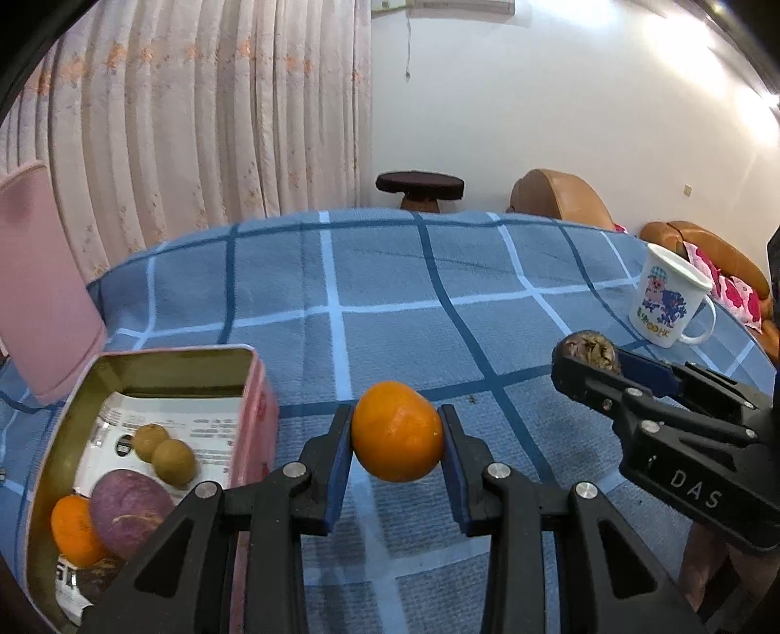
If the orange seen at <396, 427> were packed so it is in the same image column as the small brown fruit seen at <174, 463>, would that mean pushing it right? Return JSON.
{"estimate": "no"}
Which border of the image, right or left, is nearer to the small brown fruit seen at <174, 463>? Return JSON.
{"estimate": "left"}
